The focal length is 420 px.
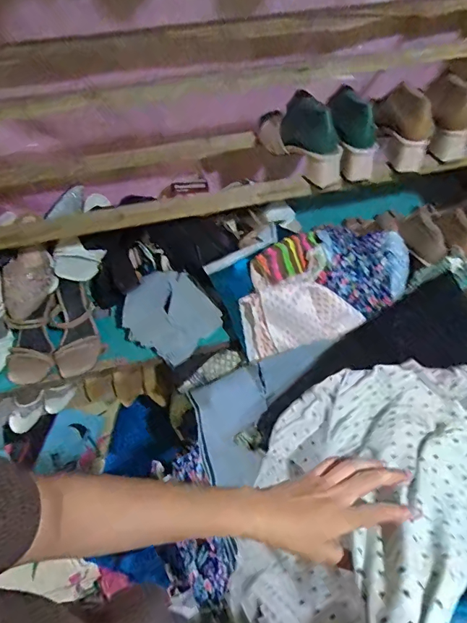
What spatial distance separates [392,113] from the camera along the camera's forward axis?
77.3cm

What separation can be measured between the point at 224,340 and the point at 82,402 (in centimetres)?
64.1

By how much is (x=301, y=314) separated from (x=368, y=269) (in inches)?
5.99

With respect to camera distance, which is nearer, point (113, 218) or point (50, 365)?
point (113, 218)

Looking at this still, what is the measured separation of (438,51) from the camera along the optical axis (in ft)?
2.893

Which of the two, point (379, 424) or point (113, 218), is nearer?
point (379, 424)

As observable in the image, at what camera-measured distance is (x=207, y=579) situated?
2.873 ft

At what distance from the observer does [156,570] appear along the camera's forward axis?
3.644 feet

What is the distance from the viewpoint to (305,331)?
792 millimetres

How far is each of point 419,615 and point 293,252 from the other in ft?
1.851

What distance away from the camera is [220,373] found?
0.885 metres

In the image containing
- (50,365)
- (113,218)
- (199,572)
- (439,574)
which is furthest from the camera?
(199,572)

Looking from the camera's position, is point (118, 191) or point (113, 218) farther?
point (118, 191)

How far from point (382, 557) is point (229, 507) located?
146 millimetres

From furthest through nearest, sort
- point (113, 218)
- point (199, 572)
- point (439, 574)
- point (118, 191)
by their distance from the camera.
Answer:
1. point (118, 191)
2. point (199, 572)
3. point (113, 218)
4. point (439, 574)

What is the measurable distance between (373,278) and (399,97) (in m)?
0.325

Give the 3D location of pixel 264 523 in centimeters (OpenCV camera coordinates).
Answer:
(2.9, 19.9, 39.4)

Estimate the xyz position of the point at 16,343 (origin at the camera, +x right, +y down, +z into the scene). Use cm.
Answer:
(-43.4, 6.5, 84.4)

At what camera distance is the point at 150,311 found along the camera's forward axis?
85.3 cm

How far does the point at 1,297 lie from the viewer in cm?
83.8

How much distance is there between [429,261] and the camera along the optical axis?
2.913 feet

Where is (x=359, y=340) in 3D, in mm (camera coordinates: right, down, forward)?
(237, 55, 791)

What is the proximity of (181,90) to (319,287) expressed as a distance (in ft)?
1.513
